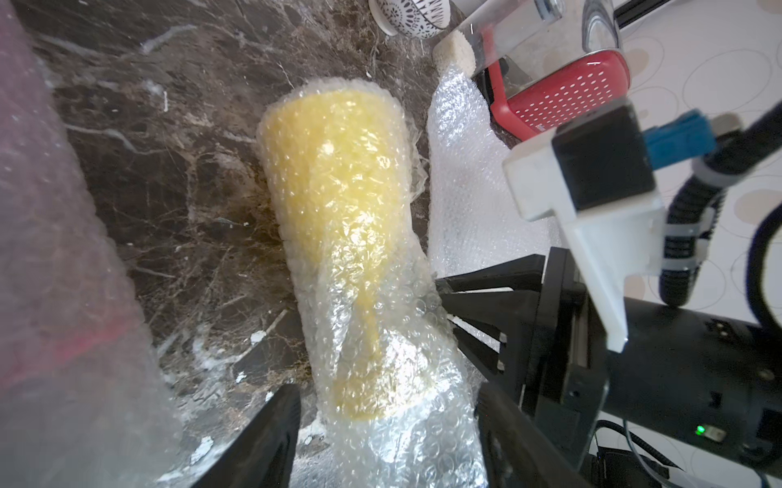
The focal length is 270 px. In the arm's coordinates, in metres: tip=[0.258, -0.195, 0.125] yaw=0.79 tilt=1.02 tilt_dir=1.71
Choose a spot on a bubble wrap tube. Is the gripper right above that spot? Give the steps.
Bubble wrap tube: pixel (395, 402)
Going straight down, the gripper lands at: (260, 365)
Offset right in the picture ≈ 0.042 m
Offset up in the picture ≈ -0.014 m
Picture right, in the arm's axes = (cos(yaw), sin(yaw)) = (cos(0.79), sin(0.79)) = (0.704, 0.710)
Picture up, in the arm's axes = (-sin(yaw), cos(yaw)) = (-0.710, 0.704)
Move = offset right * picture right + offset up * picture up = 0.042 * (0.704, 0.710) + (-0.014) * (-0.710, 0.704) = (0.040, 0.020) m
Target = tip + move = (0.258, -0.195) + (0.040, 0.020) = (0.298, -0.175) m
Length of the move = sqrt(0.040^2 + 0.020^2) = 0.045 m
Lined up (within 0.02 m)? 0.045 >= 0.02, so no
